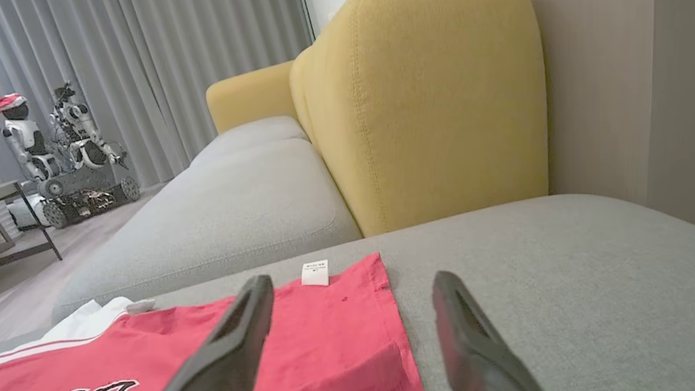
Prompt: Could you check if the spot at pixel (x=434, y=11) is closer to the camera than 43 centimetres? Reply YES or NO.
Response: NO.

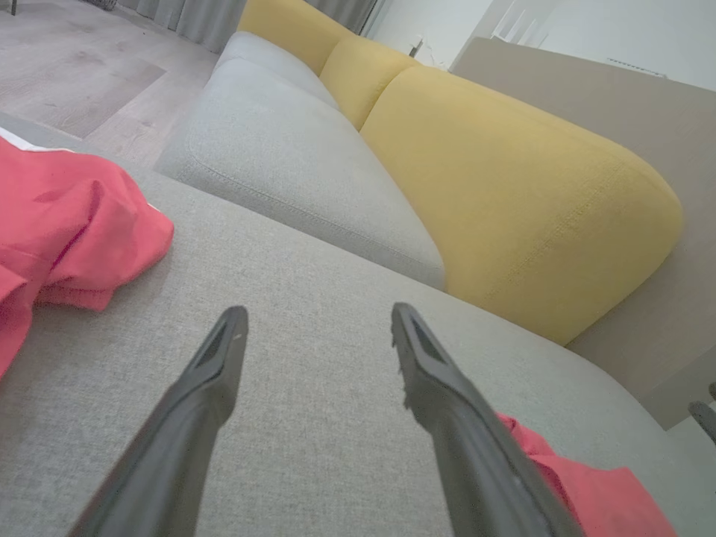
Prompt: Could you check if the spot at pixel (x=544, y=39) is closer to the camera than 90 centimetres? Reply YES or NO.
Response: NO.

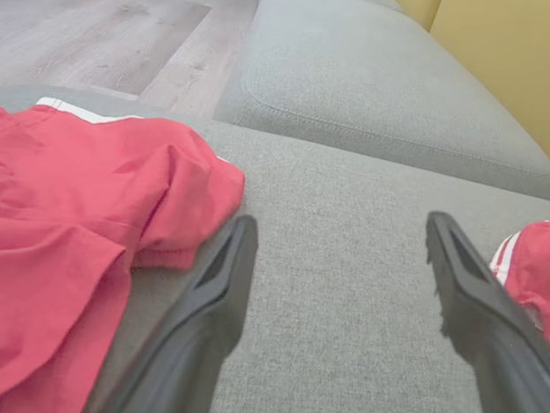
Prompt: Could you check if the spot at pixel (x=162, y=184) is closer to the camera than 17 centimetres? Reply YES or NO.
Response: NO.

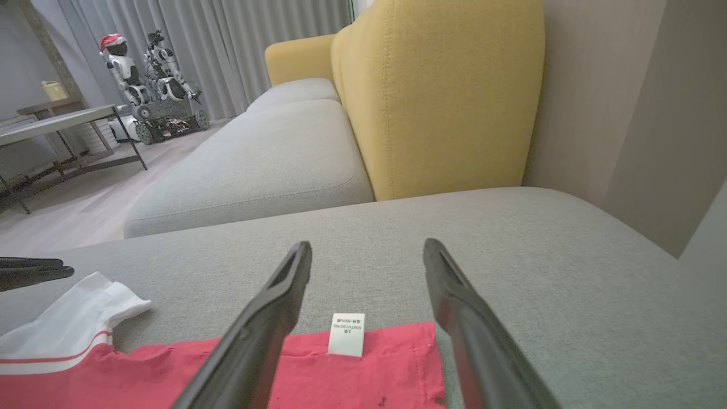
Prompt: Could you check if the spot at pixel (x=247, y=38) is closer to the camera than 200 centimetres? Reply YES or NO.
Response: NO.

